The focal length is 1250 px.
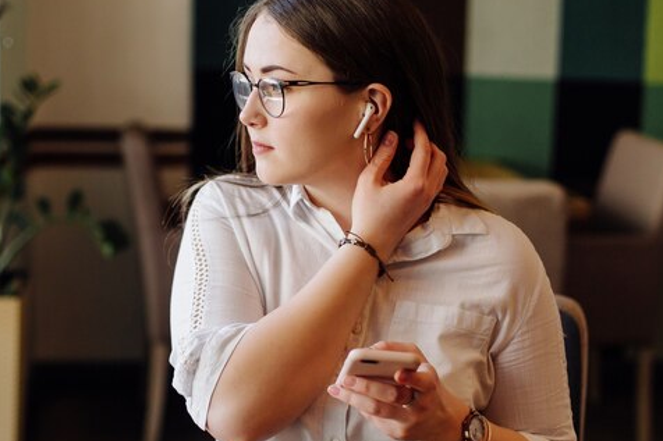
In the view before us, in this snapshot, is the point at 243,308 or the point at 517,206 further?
the point at 517,206

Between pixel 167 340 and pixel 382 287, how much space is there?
2.16 m

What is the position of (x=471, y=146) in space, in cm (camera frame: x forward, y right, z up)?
(453, 51, 27)

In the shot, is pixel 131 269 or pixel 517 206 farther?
pixel 131 269

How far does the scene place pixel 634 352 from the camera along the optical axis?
431 cm

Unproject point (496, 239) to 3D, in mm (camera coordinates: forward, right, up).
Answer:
(1663, 220, -26)

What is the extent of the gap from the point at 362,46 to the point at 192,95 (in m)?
2.75

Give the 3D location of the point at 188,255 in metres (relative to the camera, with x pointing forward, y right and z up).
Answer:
(1.66, -0.19, -0.05)

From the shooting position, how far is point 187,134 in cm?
434

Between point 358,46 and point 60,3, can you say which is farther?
point 60,3

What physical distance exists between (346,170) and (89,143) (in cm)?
273

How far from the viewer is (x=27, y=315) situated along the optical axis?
130 inches

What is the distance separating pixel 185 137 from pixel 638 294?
5.29 feet

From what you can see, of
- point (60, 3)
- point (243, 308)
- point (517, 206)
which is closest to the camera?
point (243, 308)

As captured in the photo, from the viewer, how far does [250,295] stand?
1644mm

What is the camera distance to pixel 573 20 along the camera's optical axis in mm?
4471

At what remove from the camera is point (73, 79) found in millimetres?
4257

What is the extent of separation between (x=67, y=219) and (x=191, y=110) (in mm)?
995

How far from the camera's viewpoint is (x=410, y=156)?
5.76ft

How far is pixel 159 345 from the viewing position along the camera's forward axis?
3.72m

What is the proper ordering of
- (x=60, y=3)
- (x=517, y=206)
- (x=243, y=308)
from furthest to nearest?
(x=60, y=3) > (x=517, y=206) > (x=243, y=308)

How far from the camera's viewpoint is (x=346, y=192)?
1.73 m

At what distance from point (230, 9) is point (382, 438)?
9.60 feet
